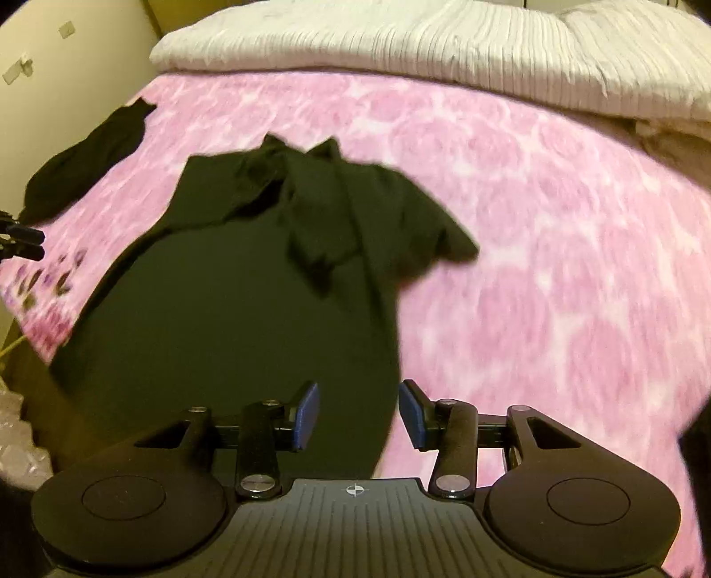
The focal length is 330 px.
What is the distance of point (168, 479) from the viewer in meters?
0.05

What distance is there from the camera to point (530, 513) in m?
0.04

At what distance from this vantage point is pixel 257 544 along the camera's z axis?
0.04 meters

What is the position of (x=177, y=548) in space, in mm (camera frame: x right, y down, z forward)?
(-26, 37, 35)

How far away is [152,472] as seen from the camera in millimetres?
53

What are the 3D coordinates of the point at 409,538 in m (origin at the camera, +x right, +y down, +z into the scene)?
(0.010, 0.037, 0.043)

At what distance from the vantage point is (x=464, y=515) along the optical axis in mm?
47

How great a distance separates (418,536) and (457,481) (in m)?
0.02

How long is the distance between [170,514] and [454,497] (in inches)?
2.03

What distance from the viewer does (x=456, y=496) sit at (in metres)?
0.05

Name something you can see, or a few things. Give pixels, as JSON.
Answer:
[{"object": "pink bedspread", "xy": [556, 267]}, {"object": "folded white quilt", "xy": [445, 49]}, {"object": "cream wall", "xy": [76, 58]}]

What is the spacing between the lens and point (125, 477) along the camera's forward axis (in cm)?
4.9

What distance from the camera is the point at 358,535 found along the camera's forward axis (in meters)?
0.04
